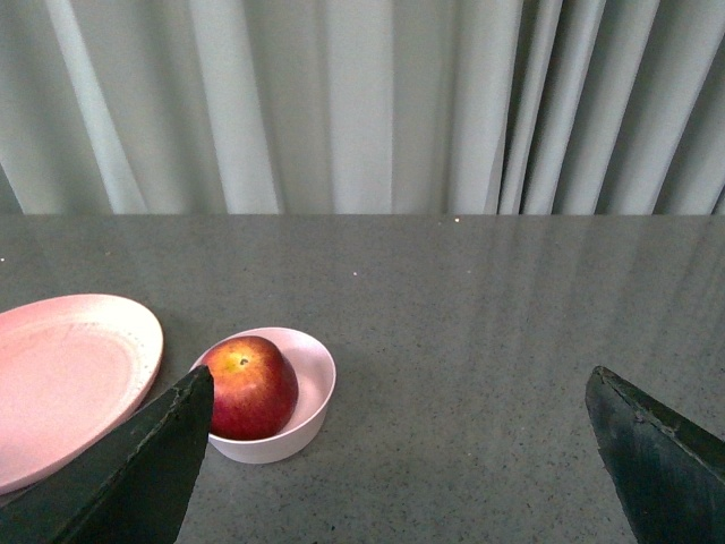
Distance from the claw tips to the apple seen at 255,380 is estimated at 10.0 inches.
To be level with the bowl seen at 310,359, the gripper must still advance 9.3 inches.
Lining my fingers up with the bowl seen at 310,359 takes a sideways move of 2.2 inches left.
